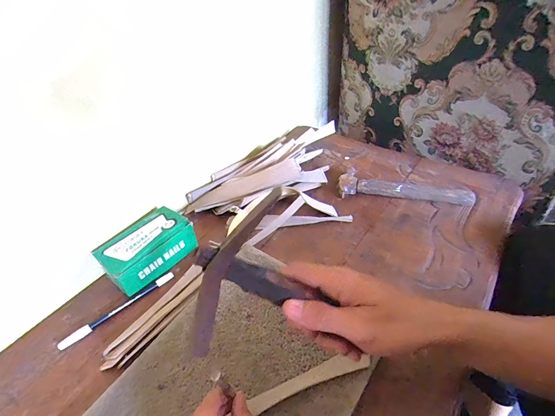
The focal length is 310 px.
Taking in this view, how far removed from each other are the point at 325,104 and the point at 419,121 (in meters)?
0.27

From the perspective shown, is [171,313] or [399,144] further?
[399,144]

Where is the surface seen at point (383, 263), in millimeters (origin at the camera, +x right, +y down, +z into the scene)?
(147, 77, 436)

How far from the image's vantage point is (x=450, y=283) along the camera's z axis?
408mm

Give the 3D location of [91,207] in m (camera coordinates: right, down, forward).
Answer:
(-0.520, -0.002, 0.883)

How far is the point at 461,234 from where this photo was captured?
0.47 m

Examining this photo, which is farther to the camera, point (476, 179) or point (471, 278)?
point (476, 179)

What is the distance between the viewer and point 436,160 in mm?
634

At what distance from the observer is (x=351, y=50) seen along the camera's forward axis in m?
0.66

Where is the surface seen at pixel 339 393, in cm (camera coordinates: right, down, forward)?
(6.1, 18.1, 30.8)

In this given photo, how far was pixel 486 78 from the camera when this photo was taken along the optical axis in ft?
1.67

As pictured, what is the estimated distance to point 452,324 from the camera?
0.25m

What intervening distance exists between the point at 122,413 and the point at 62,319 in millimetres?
170

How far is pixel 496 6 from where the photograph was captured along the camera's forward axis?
44.8 centimetres

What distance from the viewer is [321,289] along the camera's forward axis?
0.25m

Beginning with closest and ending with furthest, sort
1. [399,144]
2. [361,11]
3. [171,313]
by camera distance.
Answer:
[171,313] → [361,11] → [399,144]

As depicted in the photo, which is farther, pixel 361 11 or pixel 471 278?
pixel 361 11

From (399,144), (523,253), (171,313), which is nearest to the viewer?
(171,313)

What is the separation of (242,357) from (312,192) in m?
0.30

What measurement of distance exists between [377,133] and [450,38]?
0.24 m

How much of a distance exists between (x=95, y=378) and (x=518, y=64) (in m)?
0.70

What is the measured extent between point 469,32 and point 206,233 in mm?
518

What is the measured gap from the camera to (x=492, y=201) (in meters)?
0.52
